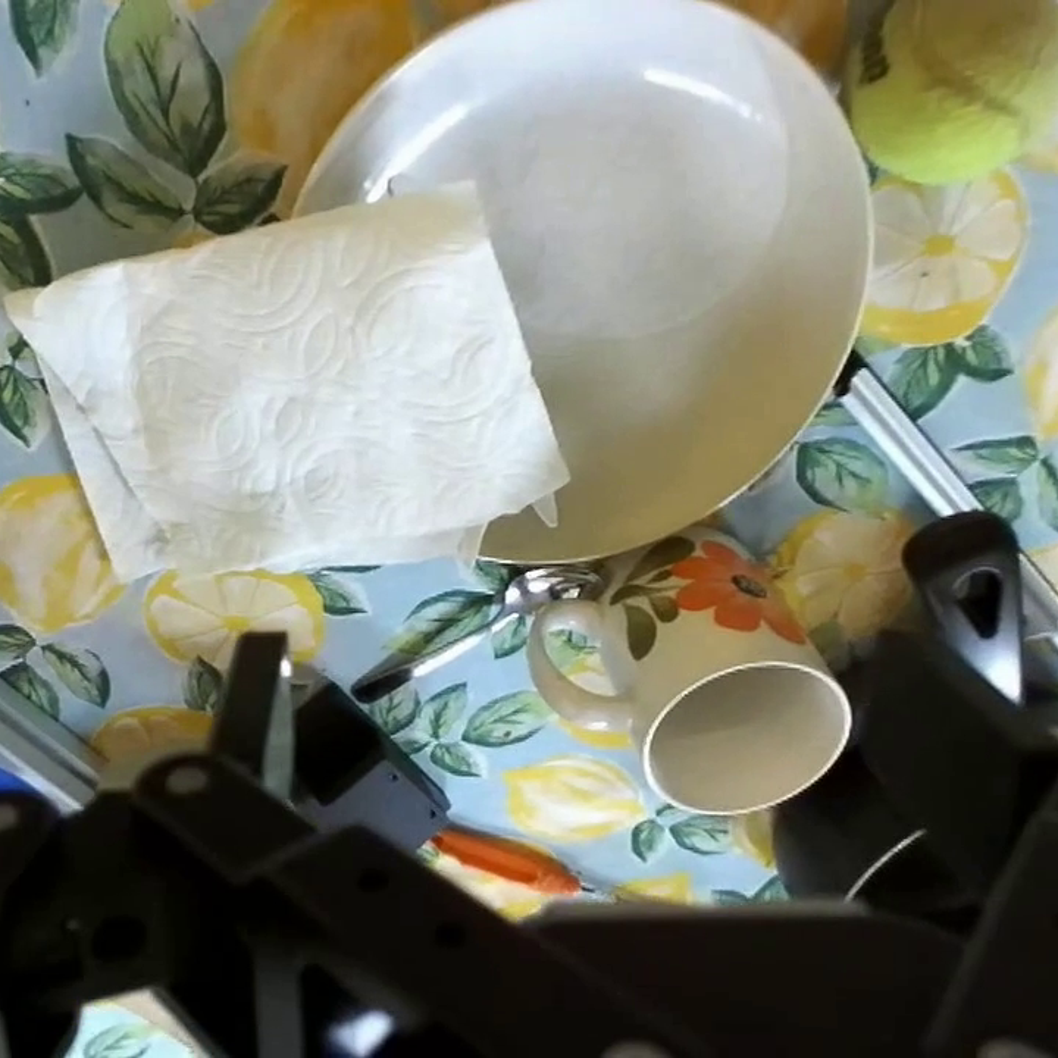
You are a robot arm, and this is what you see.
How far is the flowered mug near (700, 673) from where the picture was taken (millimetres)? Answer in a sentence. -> The flowered mug near (700, 673) has a depth from the camera of 407 mm.
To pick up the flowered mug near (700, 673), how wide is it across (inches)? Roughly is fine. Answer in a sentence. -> The width across the flowered mug near (700, 673) works out to 3 in.
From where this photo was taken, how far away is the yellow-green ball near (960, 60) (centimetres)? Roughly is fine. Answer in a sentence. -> The distance from the camera to the yellow-green ball near (960, 60) is 35 cm.
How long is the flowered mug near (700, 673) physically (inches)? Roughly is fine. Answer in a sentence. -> The estimate for the length of the flowered mug near (700, 673) is 4 in.
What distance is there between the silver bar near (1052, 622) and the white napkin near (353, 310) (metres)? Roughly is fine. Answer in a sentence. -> The segment joining the silver bar near (1052, 622) and the white napkin near (353, 310) has a length of 0.38 m.
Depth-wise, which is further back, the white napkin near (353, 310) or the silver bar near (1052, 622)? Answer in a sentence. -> In terms of distance to the camera, between the white napkin near (353, 310) and the silver bar near (1052, 622) the larger belongs to the silver bar.
